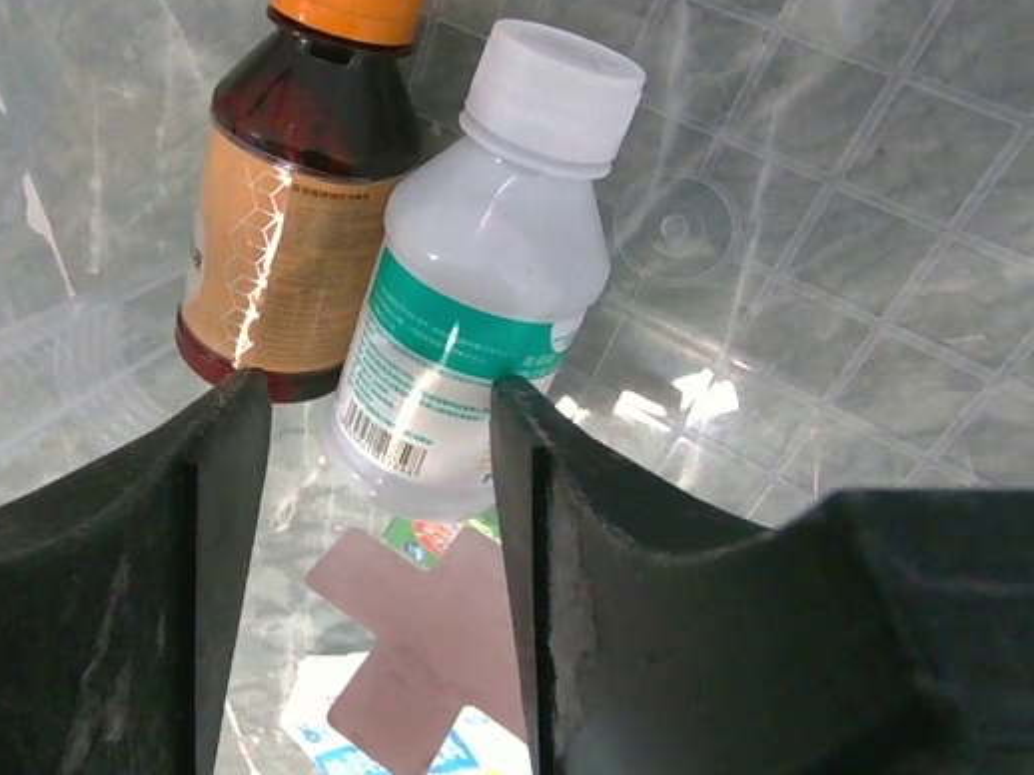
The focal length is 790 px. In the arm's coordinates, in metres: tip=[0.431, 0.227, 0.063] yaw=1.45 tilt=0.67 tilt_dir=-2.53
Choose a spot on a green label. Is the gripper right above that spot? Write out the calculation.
Green label: pixel (478, 344)
Going straight down, the gripper lands at: (405, 368)
Offset right in the image ≈ 0.015 m
Offset up in the image ≈ 0.008 m
Image right, in the arm's axes = (cos(yaw), sin(yaw)) = (cos(1.45), sin(1.45)) = (0.121, 0.993)
Image up, in the arm's axes = (-sin(yaw), cos(yaw)) = (-0.993, 0.121)
Move = offset right * image right + offset up * image up = 0.015 * (0.121, 0.993) + 0.008 * (-0.993, 0.121) = (-0.006, 0.016) m
Target = tip + move = (0.431, 0.227) + (-0.006, 0.016) = (0.425, 0.243) m
Distance to move = sqrt((-0.006)^2 + 0.016^2) = 0.017 m
Lined up (within 0.02 m)? 0.017 < 0.02, so yes
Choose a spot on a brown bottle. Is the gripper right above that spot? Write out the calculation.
Brown bottle: pixel (312, 140)
Going straight down, the gripper lands at: (405, 368)
Offset right in the image ≈ -0.022 m
Offset up in the image ≈ 0.041 m
Image right, in the arm's axes = (cos(yaw), sin(yaw)) = (cos(1.45), sin(1.45)) = (0.121, 0.993)
Image up, in the arm's axes = (-sin(yaw), cos(yaw)) = (-0.993, 0.121)
Move = offset right * image right + offset up * image up = -0.022 * (0.121, 0.993) + 0.041 * (-0.993, 0.121) = (-0.043, -0.017) m
Target = tip + move = (0.431, 0.227) + (-0.043, -0.017) = (0.388, 0.210) m
Distance to move = sqrt((-0.043)^2 + (-0.017)^2) = 0.046 m
Lined up (within 0.02 m)? 0.046 >= 0.02, so no
